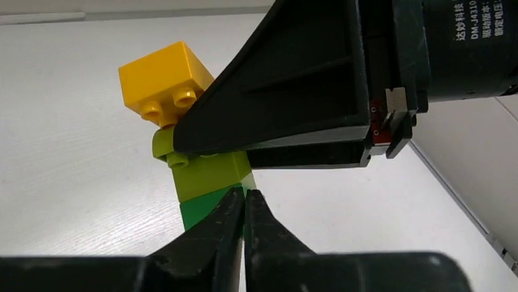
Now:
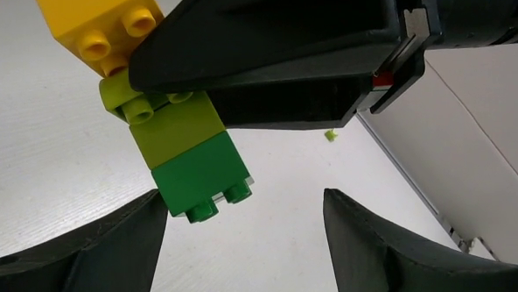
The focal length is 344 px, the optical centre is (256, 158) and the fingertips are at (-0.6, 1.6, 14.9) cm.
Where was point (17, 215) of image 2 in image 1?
[75, 225]
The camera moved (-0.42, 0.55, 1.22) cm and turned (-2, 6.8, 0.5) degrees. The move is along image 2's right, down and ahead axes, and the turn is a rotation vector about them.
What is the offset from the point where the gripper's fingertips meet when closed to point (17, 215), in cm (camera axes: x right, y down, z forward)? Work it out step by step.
Same point in image 1: (75, 225)
Lens distortion: small
With the camera's turn undone = (75, 225) rotated by (2, -6.8, -0.5) degrees = (21, 219)
Parallax in x = 21 - 17 = 4 px, too small to triangulate
Estimated depth ≈ 29.0 cm
Right of the camera ≈ -20.4 cm
Down from the camera ≈ 4.9 cm
From the fingertips = (right, down, depth) - fingertips = (-20.4, 4.9, 29.0) - (-0.6, 1.6, 14.9) = (-19.8, 3.3, 14.1) cm
Is that point where the fingertips would close? no
